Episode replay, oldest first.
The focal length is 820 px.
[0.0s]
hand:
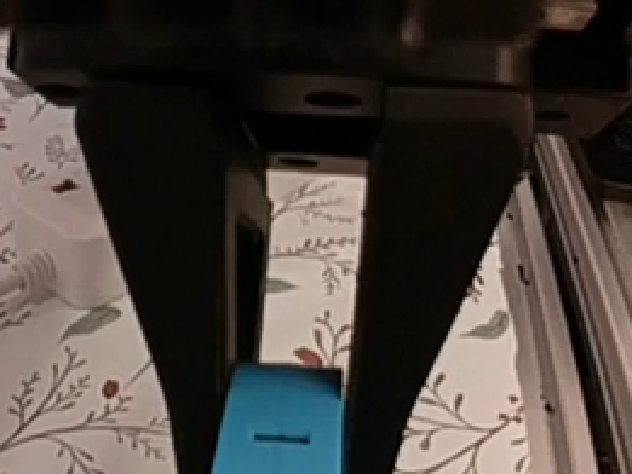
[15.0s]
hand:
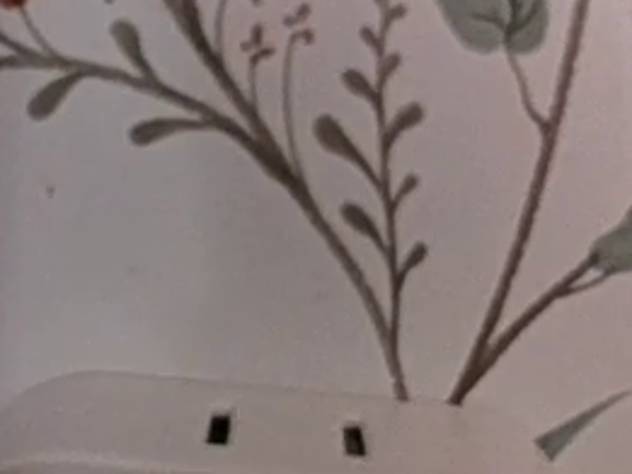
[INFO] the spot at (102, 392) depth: 77 millimetres
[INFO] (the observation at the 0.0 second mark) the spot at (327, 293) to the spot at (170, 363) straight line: 206 millimetres
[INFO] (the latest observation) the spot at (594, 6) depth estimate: 73 millimetres
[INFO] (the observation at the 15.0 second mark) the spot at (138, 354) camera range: 81 millimetres
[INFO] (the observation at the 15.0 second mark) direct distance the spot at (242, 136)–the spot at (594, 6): 35 millimetres
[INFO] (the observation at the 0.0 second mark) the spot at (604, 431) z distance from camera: 294 millimetres
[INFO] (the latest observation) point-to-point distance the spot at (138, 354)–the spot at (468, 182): 37 millimetres
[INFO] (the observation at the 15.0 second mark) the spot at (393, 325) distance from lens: 81 millimetres
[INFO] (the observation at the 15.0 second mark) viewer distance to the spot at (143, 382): 80 millimetres
